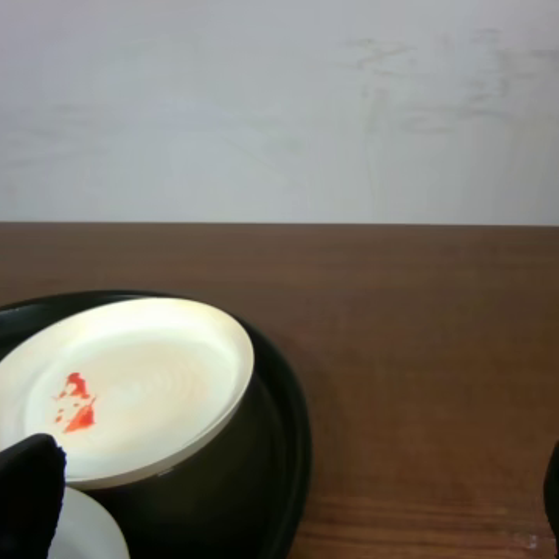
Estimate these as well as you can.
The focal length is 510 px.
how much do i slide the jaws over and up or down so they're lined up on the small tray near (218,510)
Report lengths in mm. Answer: Left: 47 millimeters, down: 162 millimeters.
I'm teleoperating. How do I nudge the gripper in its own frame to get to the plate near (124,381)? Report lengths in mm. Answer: Left: 134 millimeters, down: 156 millimeters, forward: 238 millimeters.
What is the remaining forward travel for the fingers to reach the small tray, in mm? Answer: 128 millimeters.
